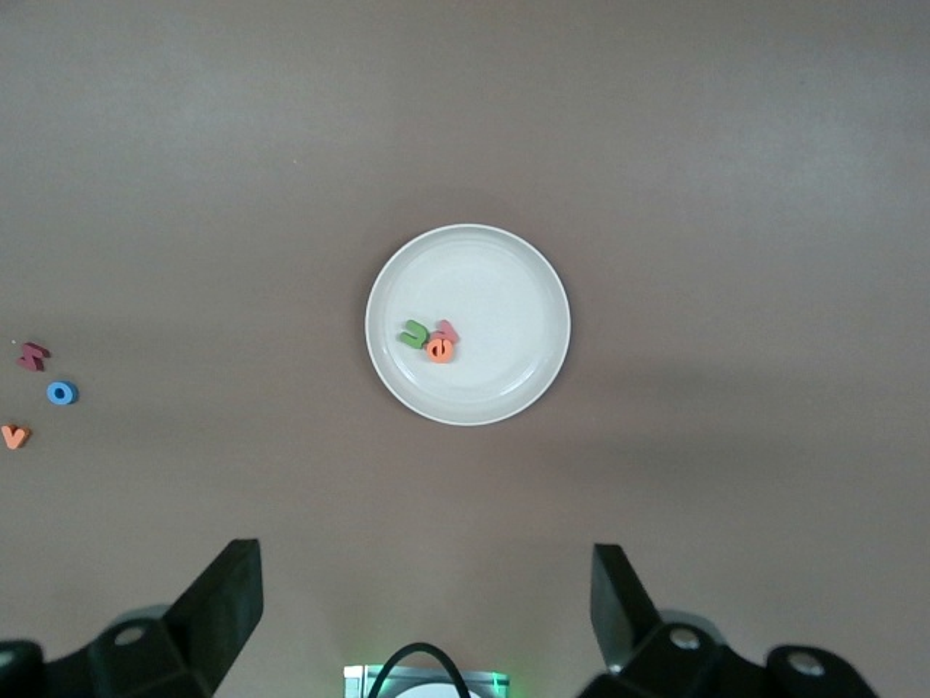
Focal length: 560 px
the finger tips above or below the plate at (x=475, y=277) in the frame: below
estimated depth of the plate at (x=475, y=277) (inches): 21.8
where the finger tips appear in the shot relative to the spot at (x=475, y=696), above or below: above
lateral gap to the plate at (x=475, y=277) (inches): 0.9 to the right
